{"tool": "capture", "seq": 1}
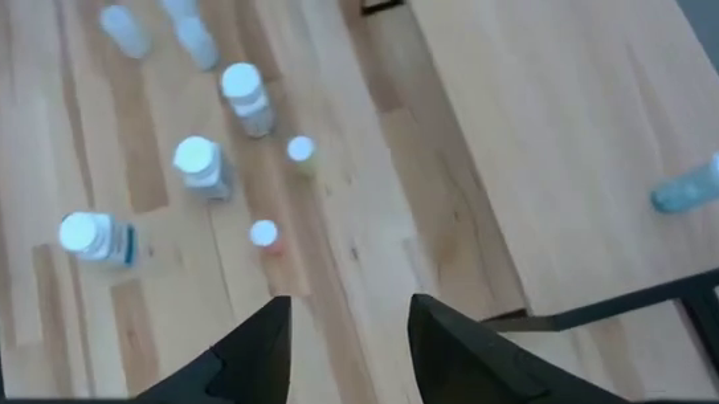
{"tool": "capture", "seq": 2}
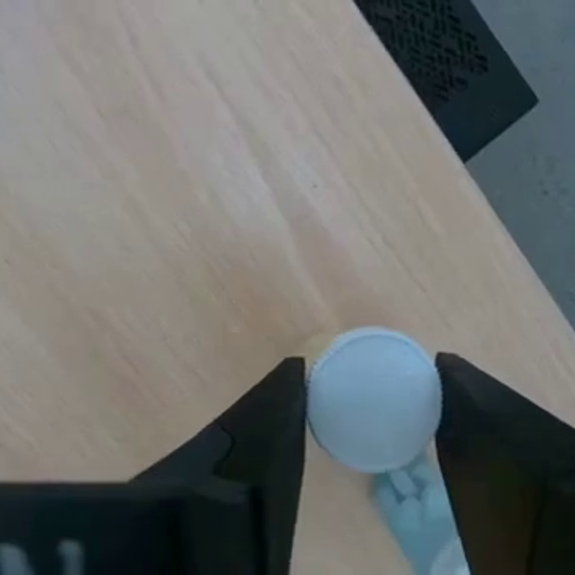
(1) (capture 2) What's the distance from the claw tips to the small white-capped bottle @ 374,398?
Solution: 17 millimeters
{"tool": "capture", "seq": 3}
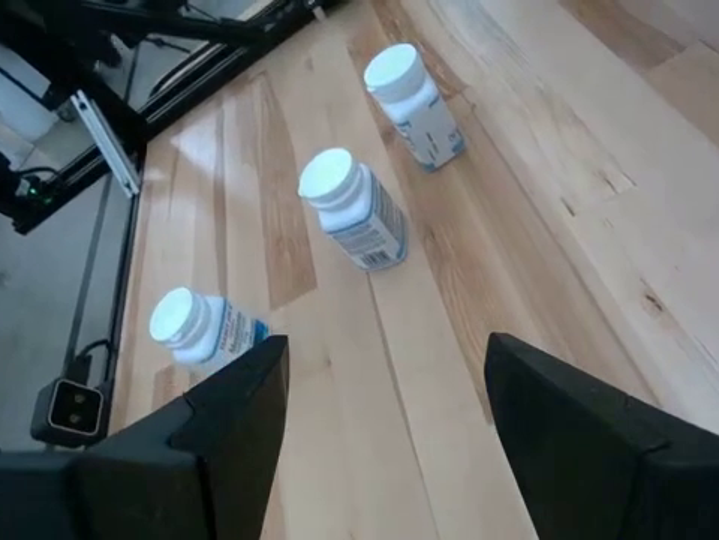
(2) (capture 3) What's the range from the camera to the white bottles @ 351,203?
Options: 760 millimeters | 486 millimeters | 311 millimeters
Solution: 311 millimeters
